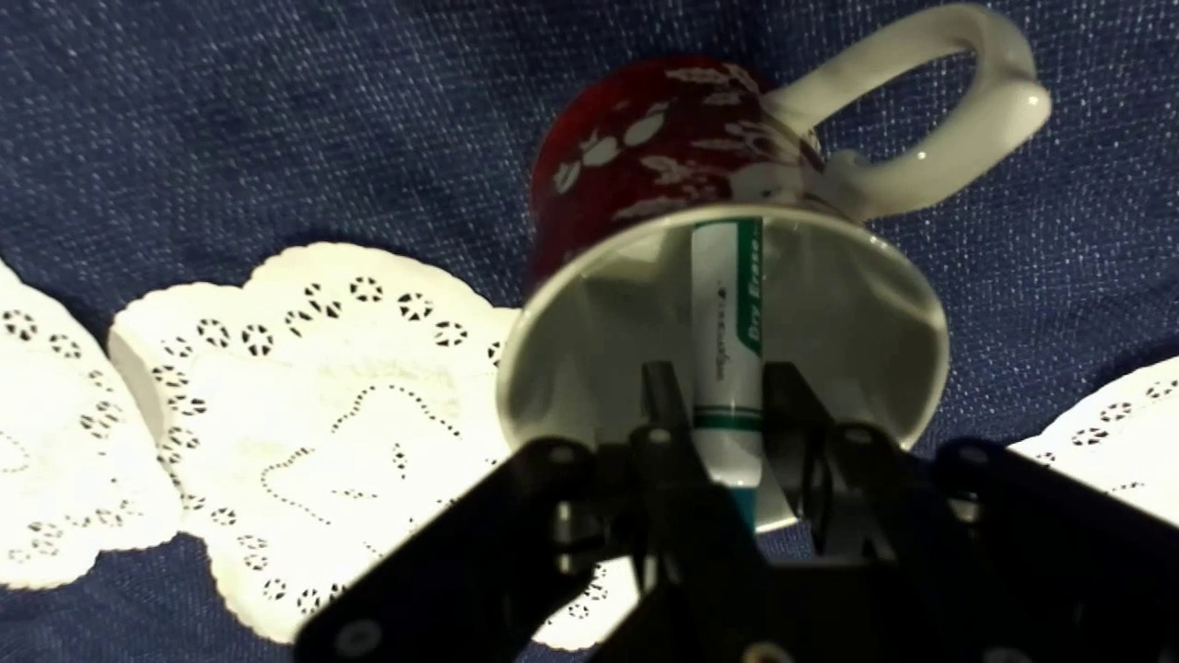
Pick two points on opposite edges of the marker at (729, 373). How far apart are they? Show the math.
Actual size ≈ 1.5 cm
Edge pixels: (696, 373), (761, 373)
Size in pixels = 761 - 696 = 65 px
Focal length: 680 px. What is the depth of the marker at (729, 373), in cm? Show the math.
Depth = focal length · actual size / size in pixels = 680 · 1.5 / 65 = 15.7 cm
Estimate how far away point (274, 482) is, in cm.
29.0
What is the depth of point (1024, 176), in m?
0.204
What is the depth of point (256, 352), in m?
0.245
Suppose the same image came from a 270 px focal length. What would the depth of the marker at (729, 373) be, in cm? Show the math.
Depth = focal length · actual size / size in pixels = 270 · 1.5 / 65 = 6.2 cm
